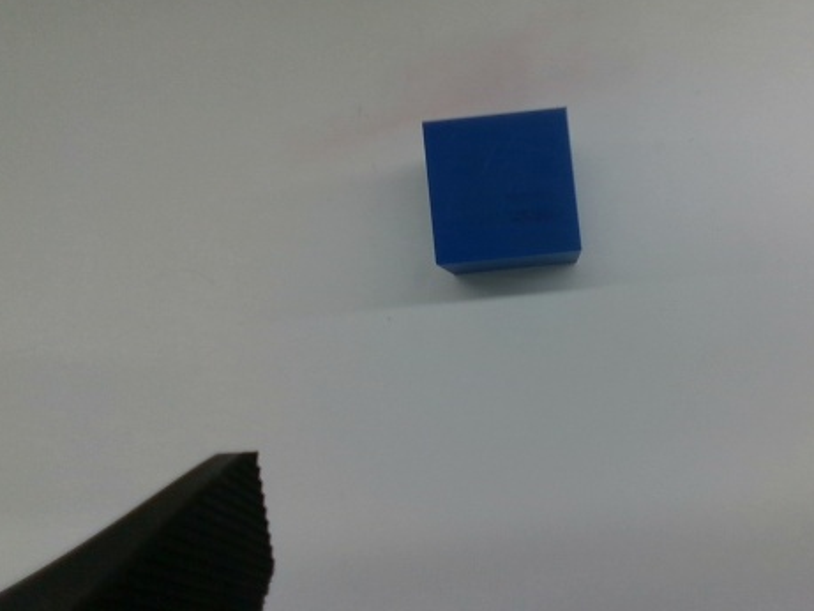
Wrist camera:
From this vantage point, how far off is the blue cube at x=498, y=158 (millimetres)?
265 mm
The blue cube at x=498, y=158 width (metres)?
0.047 m
